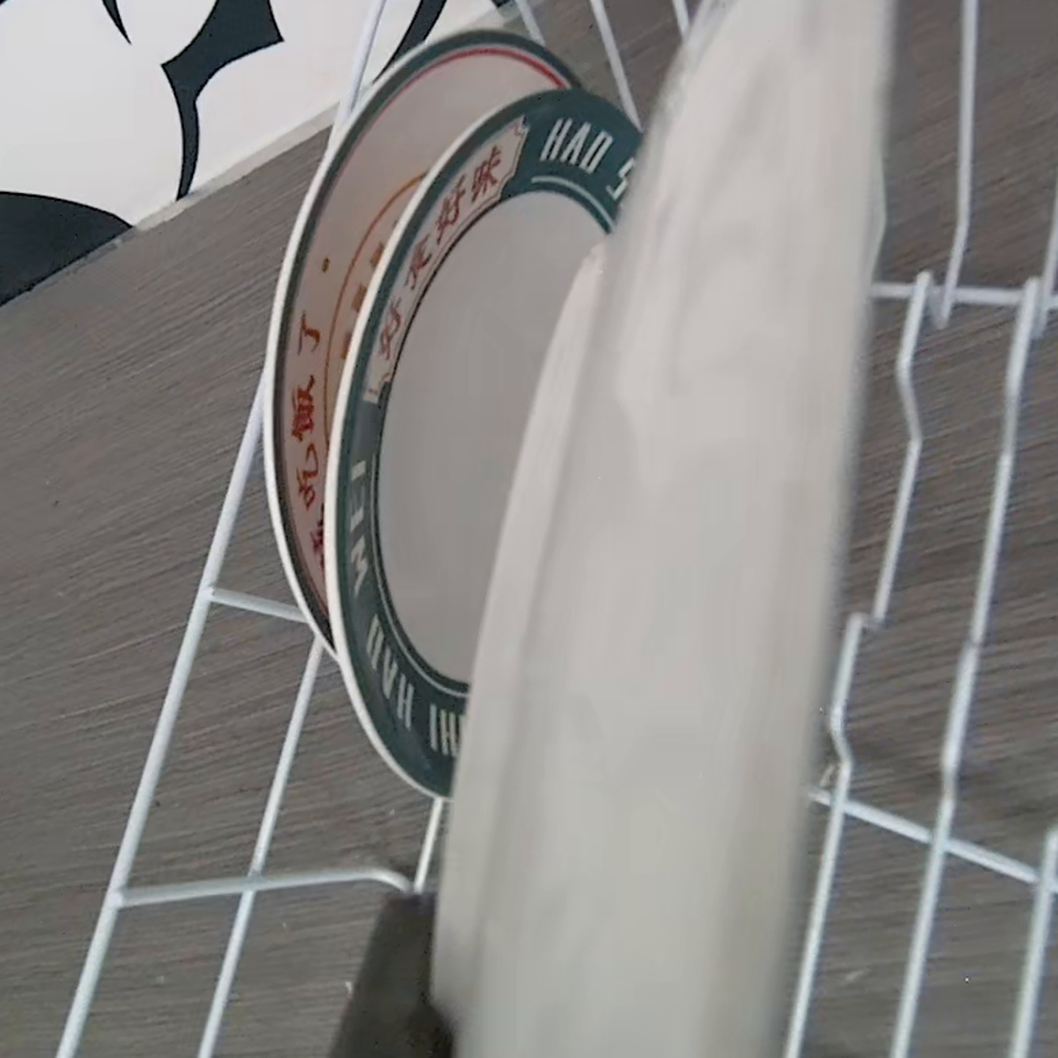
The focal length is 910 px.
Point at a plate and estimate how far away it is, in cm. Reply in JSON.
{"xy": [514, 207], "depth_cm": 24.0}
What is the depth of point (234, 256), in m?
0.478
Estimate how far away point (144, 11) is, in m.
0.451
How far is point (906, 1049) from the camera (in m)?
0.253
